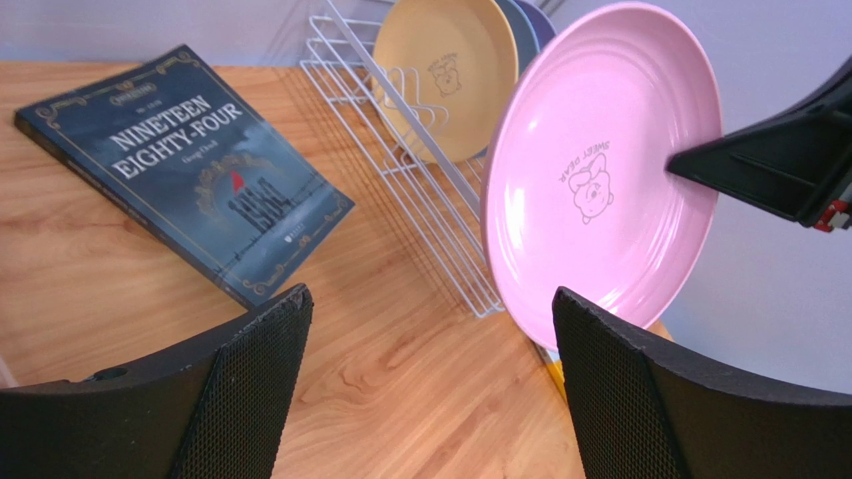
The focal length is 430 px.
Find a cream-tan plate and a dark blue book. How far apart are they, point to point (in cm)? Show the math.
Cream-tan plate: at (454, 75), depth ~ 48.8 cm
Dark blue book: at (190, 169), depth ~ 34.4 cm
Offset across the image ~ 25.6 cm
Depth offset = 48.8 - 34.4 = 14.4 cm
Total distance = sqrt(offset across the image**2 + depth offset**2) = sqrt(25.6**2 + 14.4**2) = 29.4 cm
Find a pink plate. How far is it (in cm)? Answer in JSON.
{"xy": [600, 169], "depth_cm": 27.6}
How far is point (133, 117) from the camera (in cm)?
33.7
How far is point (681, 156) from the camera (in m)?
0.291
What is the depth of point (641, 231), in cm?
30.5
